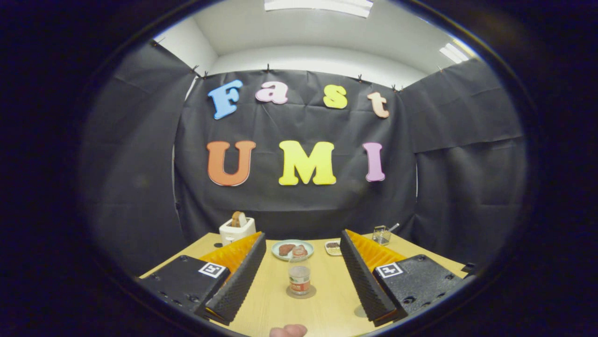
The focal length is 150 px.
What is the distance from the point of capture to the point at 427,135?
0.91m

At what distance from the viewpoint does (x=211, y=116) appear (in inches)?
34.12

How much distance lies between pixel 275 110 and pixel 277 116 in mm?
54

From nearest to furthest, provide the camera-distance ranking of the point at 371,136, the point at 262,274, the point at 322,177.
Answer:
the point at 262,274 < the point at 322,177 < the point at 371,136

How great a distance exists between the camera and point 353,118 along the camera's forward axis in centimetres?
102.9

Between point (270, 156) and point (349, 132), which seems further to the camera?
point (349, 132)

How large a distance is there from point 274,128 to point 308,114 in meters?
0.26

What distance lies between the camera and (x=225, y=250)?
0.312ft

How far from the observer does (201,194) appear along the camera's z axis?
0.78 metres

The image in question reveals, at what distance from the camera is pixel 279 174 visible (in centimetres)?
87.9

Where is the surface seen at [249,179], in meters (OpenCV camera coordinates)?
(-0.312, 0.030, 0.848)

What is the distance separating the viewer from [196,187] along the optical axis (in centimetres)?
77.8

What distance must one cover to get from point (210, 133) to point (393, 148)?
135.0 centimetres

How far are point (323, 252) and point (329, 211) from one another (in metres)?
0.31

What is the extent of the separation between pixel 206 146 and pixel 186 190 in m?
0.36

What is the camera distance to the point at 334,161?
94.8cm

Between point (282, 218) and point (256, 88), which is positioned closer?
point (282, 218)

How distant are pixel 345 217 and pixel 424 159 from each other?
33.46 inches

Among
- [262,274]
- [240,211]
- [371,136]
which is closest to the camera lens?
[262,274]

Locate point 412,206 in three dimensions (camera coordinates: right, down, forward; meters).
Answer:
(0.895, 0.302, 1.000)

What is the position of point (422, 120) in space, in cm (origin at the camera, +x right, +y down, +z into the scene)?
(102.4, -52.6, 93.5)

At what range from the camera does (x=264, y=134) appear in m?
0.91

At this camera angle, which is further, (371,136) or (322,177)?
(371,136)
